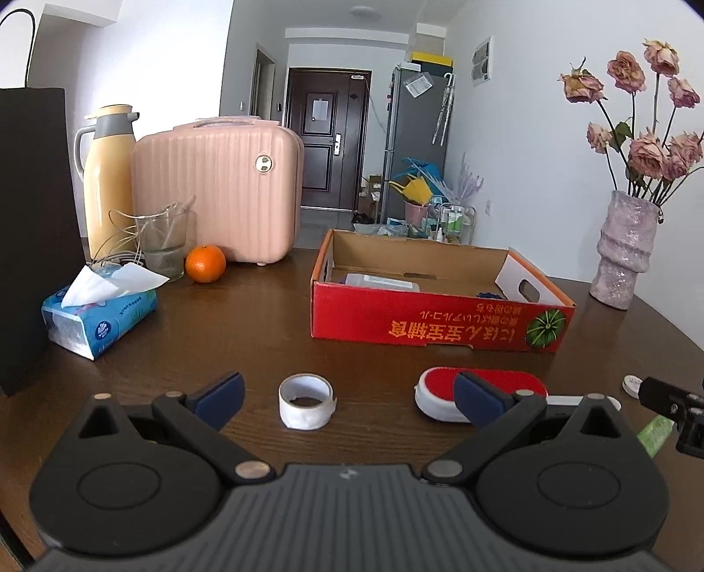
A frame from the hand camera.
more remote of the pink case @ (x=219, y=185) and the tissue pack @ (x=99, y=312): The pink case
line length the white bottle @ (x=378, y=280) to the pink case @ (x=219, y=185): 30.2 cm
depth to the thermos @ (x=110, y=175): 46.6 cm
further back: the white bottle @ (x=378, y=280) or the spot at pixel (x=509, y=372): The white bottle @ (x=378, y=280)
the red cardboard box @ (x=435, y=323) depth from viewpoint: 35.3 cm
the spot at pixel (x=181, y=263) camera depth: 47.3 cm
